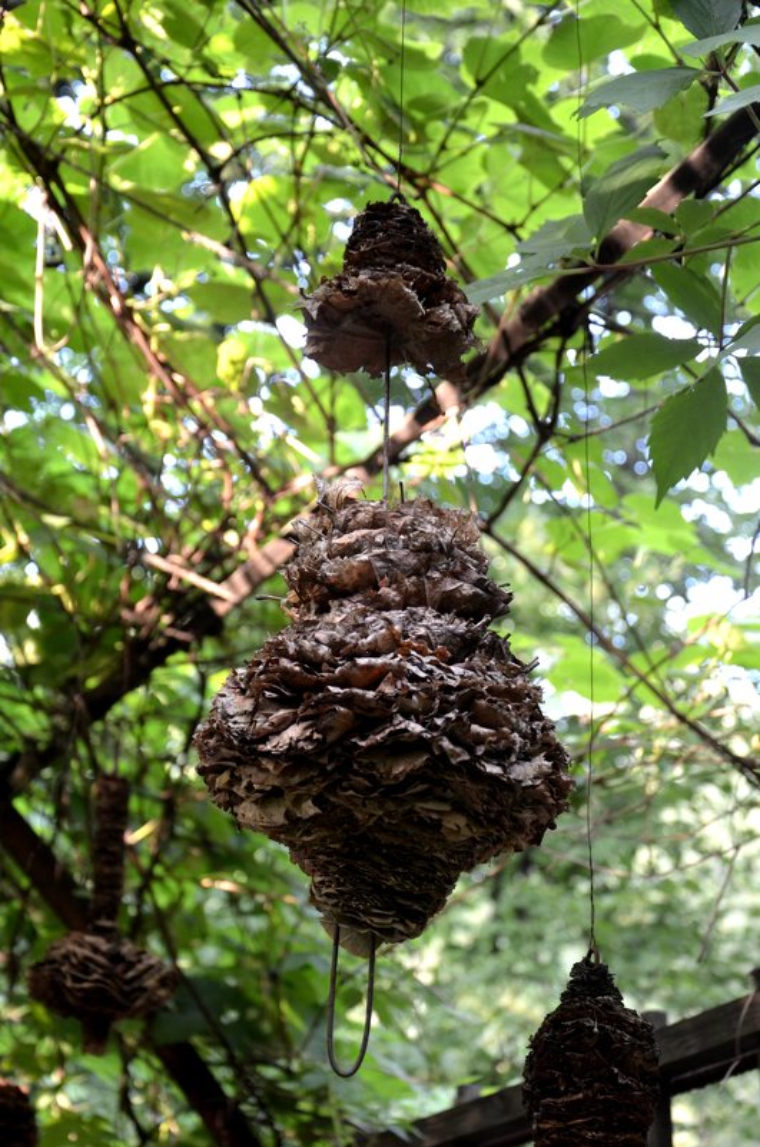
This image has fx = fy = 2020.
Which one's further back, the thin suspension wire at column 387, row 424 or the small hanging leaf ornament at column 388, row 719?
I think the thin suspension wire.
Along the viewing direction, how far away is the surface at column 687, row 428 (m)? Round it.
I'd estimate 1.45 m.
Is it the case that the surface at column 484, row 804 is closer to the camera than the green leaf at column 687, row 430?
Yep
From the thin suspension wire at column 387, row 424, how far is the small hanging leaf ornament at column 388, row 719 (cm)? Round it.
approx 27 cm
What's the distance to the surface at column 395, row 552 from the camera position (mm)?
Somewhere near 1254 mm.
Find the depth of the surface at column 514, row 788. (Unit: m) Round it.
The camera is 1.17 m from the surface at column 514, row 788.
